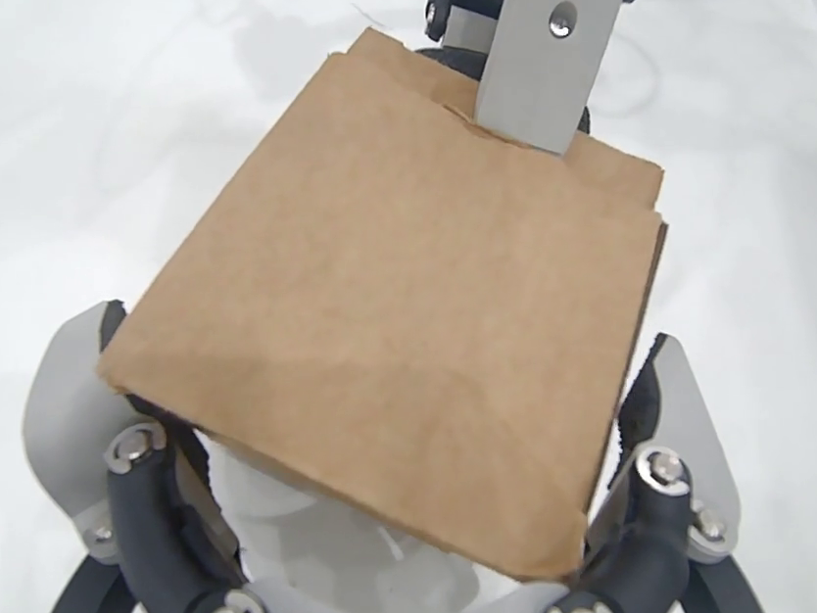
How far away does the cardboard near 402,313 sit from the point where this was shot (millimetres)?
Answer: Approximately 89 millimetres.
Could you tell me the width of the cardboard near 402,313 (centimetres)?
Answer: Approximately 8.6 centimetres.
